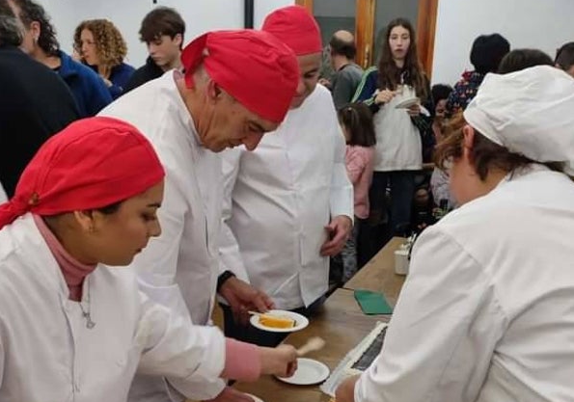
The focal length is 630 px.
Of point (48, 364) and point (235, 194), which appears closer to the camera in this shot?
point (48, 364)

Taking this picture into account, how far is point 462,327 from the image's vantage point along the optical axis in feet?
3.40

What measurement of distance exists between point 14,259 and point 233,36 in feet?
2.30

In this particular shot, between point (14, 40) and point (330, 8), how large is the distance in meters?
4.32

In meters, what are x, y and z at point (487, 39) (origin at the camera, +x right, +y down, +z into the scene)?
(1.19, -0.96, 3.68)

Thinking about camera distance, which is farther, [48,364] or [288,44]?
[288,44]

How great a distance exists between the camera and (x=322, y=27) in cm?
617

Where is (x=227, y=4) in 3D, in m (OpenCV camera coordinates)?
(-0.60, -1.97, 6.27)

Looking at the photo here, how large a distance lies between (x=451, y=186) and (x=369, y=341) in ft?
2.24

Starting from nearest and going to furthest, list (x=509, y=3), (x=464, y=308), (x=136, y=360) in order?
(x=464, y=308)
(x=136, y=360)
(x=509, y=3)

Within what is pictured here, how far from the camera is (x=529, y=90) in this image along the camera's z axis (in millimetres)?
1114

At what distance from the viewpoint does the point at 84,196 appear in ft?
3.37

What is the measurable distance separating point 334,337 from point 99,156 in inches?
41.2

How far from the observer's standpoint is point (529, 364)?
101 centimetres

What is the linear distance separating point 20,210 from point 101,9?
176 inches

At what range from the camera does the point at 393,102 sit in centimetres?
428

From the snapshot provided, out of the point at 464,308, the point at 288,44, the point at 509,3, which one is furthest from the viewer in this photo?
the point at 509,3

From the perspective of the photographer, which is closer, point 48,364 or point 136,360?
point 48,364

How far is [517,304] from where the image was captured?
99 centimetres

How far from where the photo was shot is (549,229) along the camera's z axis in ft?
3.34

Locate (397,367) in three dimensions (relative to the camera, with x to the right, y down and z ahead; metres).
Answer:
(0.20, 0.30, 1.12)

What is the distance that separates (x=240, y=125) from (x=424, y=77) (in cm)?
315

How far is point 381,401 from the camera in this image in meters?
1.16
